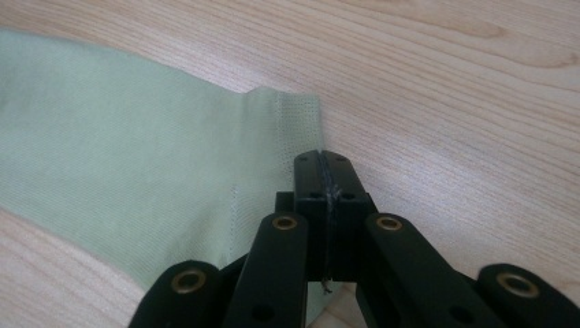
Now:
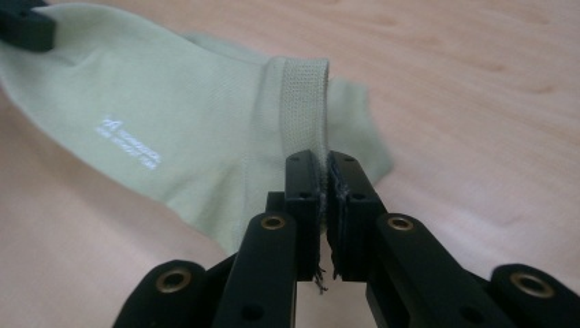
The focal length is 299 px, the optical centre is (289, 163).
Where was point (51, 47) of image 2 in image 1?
out of view
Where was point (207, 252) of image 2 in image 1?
out of view
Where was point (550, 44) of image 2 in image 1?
out of view
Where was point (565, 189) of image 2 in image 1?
out of view
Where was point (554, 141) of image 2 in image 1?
out of view
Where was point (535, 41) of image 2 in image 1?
out of view
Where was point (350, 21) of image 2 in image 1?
out of view
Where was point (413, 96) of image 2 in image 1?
[379, 91]
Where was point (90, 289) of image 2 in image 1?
out of view
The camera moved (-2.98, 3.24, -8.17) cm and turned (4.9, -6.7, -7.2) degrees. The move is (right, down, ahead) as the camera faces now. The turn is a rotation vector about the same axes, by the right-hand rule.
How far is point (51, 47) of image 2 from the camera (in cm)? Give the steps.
Match in image 1: out of view, so can't triangulate
Depth ≈ 15.0 cm
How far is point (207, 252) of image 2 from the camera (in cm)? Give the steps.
Match in image 1: out of view, so can't triangulate
Depth ≈ 17.6 cm
